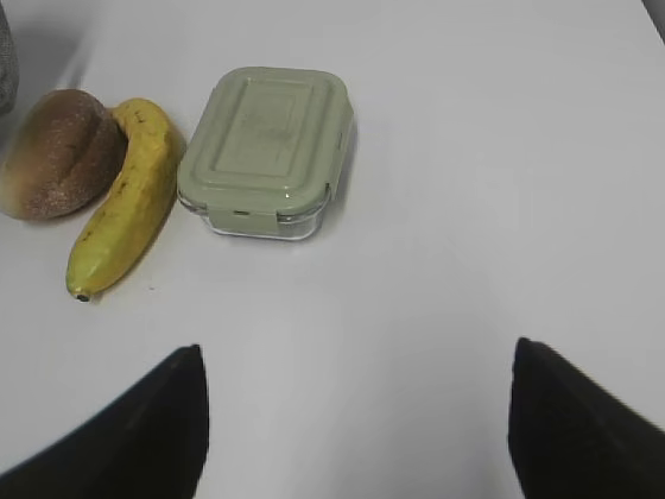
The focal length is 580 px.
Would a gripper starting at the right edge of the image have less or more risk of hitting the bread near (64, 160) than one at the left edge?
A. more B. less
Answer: B
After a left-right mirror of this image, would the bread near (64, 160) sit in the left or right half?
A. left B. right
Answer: B
